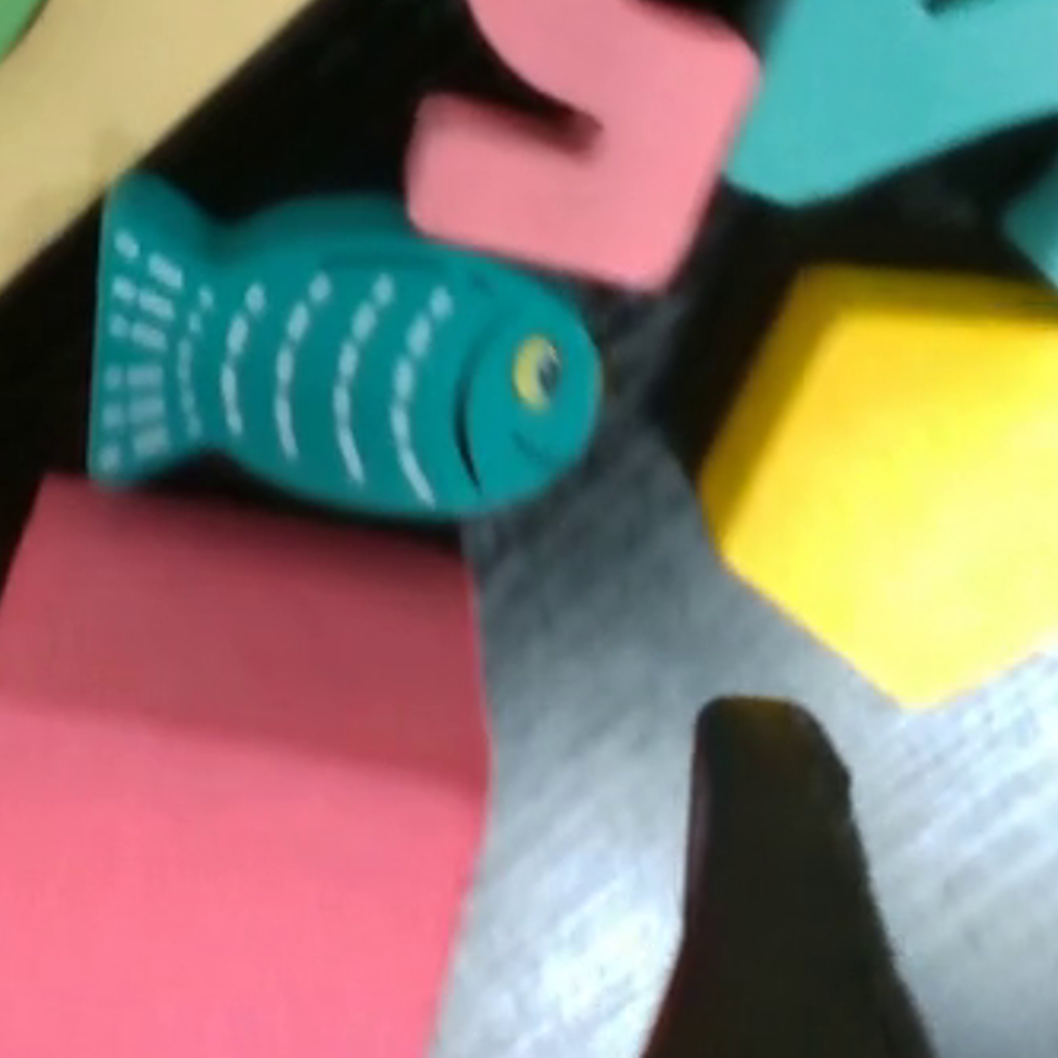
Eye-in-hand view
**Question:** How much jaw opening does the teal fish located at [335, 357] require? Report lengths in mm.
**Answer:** 24 mm

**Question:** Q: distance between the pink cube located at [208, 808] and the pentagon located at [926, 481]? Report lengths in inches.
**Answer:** 2.4 in

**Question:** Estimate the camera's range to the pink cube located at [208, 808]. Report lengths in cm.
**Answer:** 13.4 cm

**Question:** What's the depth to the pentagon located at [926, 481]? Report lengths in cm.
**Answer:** 15.3 cm

